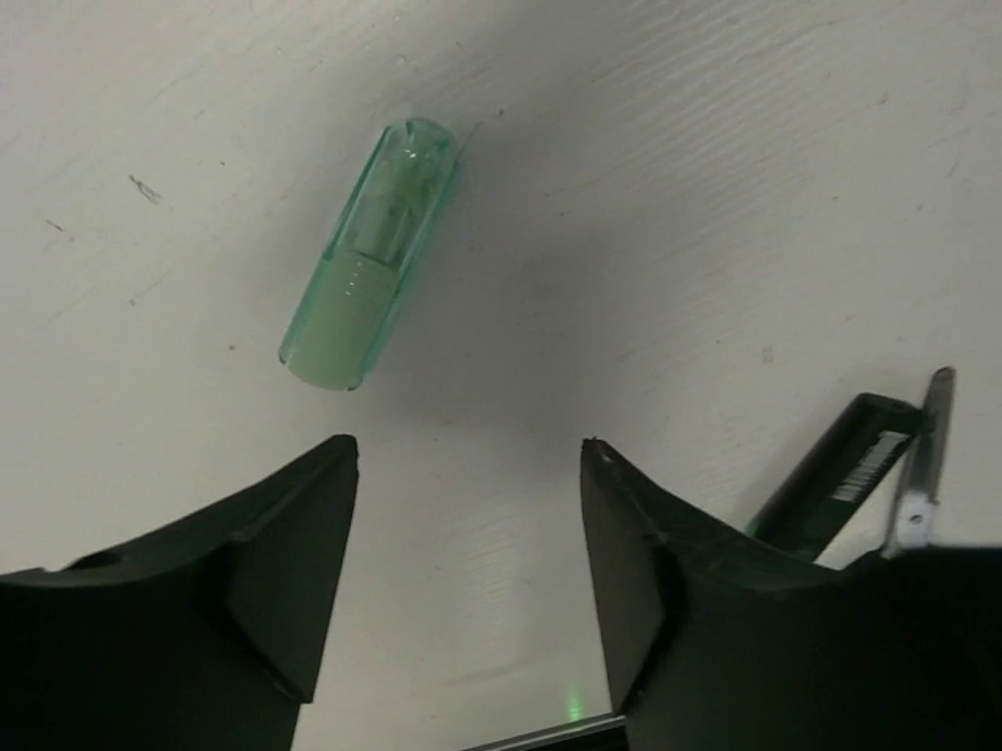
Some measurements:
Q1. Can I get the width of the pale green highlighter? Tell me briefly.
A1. The width across the pale green highlighter works out to 0.9 in.

